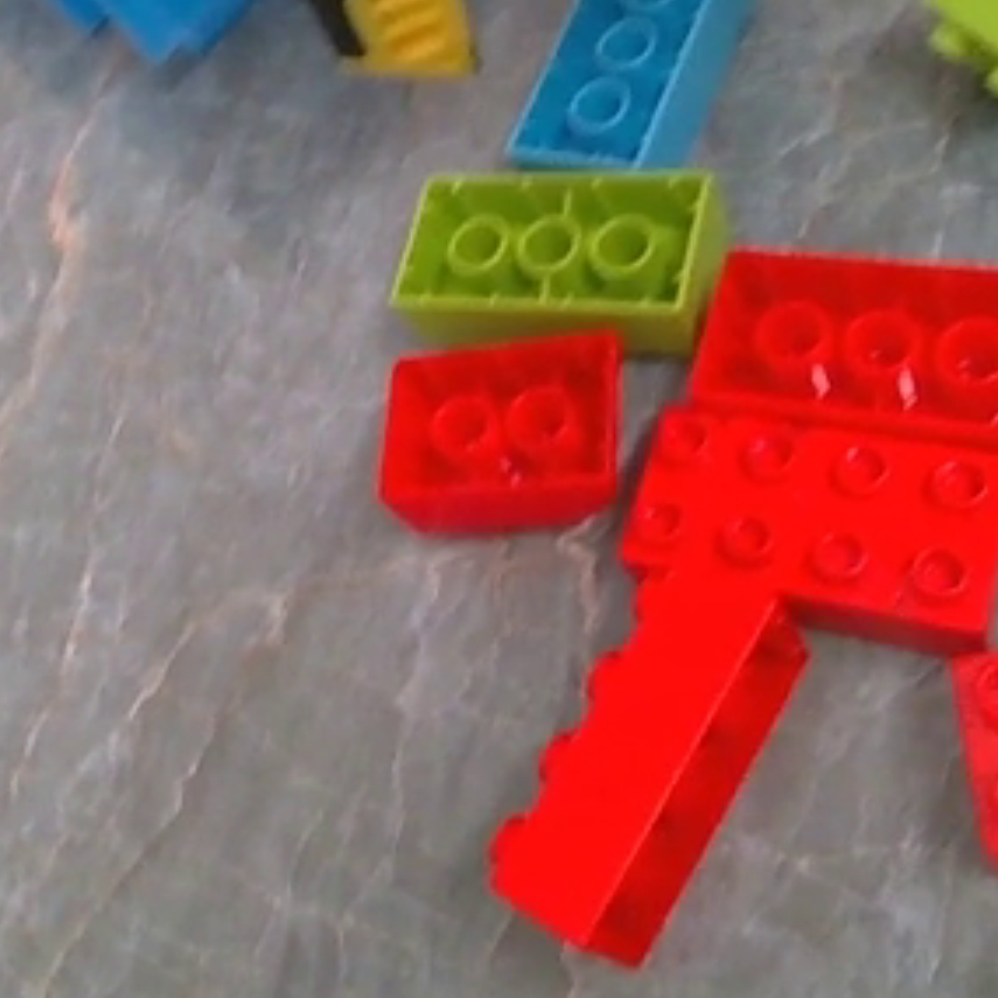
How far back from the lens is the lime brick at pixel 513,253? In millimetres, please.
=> about 287 mm
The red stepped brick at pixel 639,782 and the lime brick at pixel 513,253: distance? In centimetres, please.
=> about 11.8 cm
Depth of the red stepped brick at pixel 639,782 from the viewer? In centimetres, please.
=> about 21.8 cm
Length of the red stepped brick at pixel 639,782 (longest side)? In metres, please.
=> about 0.063 m
